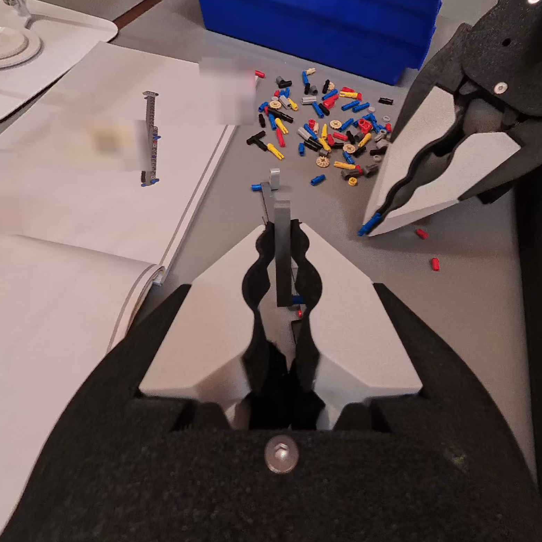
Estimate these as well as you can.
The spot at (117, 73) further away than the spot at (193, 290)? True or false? True.
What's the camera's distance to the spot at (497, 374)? It's 18.9 cm away.
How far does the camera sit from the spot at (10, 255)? 19.8 cm, roughly.
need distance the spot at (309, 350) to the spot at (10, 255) I get 22.3 cm.
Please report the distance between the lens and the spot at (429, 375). That's 6.6 cm.
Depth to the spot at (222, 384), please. Roughly 6.8 cm from the viewpoint.
